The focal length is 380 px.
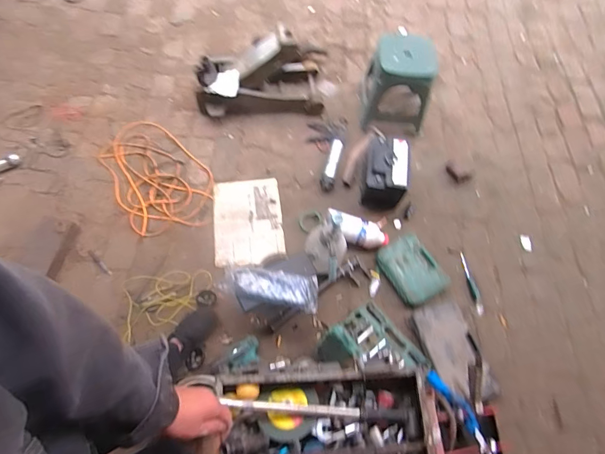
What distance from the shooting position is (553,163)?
1662 millimetres

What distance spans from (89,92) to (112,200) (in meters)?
0.59

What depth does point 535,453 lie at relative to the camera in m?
1.30

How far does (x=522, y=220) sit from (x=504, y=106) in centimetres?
60.2

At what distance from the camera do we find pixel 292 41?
152.3cm

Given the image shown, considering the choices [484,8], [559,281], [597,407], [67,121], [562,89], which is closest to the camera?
[597,407]

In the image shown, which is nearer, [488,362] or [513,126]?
[488,362]

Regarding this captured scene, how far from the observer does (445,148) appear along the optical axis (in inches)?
66.59

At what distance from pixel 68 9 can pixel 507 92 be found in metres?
2.21

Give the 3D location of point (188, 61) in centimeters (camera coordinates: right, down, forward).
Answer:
(-55.6, -80.9, 186.8)

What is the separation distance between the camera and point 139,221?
59.19 inches

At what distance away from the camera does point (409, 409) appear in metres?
0.65

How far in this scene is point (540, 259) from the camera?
1469 millimetres

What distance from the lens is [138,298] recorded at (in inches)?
52.81

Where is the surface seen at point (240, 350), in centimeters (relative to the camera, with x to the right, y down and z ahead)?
(-21.4, 42.6, 131.9)

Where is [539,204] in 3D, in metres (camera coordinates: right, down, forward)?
(0.978, -0.093, 1.575)

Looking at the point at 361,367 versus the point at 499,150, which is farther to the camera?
the point at 499,150

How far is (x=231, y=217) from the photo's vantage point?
155.0 centimetres

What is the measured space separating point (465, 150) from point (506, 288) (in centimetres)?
63.0

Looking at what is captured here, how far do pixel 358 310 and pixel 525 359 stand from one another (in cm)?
57.3

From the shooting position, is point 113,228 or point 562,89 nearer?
point 113,228

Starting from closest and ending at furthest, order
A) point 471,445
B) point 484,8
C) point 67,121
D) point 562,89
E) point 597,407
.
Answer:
point 471,445 → point 597,407 → point 67,121 → point 562,89 → point 484,8

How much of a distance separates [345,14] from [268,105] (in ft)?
2.70
